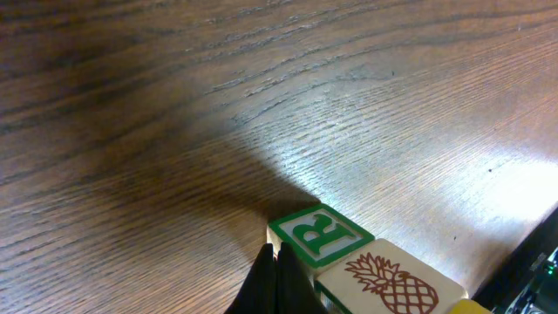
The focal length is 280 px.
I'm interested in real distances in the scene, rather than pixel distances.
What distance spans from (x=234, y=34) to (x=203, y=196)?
50 mm

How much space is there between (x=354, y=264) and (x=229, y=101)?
0.066m

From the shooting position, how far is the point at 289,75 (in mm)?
94

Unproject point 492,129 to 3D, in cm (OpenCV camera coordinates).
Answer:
(15.3, -2.0, 20.2)

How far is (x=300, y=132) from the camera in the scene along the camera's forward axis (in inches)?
4.11

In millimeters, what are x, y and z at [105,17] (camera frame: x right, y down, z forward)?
(-39, -31, 62)

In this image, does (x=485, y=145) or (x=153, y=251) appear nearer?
(x=153, y=251)

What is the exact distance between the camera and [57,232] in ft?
0.234

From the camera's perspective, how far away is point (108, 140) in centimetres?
7.1

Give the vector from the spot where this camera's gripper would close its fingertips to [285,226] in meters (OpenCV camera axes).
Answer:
(0.003, -0.007, 0.014)

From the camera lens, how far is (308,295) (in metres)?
0.063

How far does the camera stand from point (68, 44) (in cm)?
6.0

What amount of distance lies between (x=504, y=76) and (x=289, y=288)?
0.205 metres

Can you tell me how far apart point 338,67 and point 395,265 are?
7.1 centimetres

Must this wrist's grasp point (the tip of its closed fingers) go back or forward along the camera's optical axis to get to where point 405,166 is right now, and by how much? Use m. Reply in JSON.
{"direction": "forward", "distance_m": 0.058}

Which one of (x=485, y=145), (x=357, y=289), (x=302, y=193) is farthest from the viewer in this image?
(x=485, y=145)

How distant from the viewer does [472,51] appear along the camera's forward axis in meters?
0.152

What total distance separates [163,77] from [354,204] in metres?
0.103

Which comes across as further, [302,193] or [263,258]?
[302,193]

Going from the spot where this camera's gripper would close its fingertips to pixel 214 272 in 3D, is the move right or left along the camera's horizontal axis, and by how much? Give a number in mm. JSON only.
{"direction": "left", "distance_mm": 23}

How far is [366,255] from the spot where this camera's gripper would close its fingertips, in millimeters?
31

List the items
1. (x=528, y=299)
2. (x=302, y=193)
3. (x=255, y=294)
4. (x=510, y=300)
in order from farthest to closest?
(x=528, y=299) > (x=510, y=300) > (x=302, y=193) > (x=255, y=294)

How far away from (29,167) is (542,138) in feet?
1.262

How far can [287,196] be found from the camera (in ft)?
0.367

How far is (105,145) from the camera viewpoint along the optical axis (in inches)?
2.79

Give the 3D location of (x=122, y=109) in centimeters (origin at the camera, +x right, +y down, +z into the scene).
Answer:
(-3.9, -1.2, 7.0)

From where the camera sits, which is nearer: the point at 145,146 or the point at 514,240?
the point at 145,146
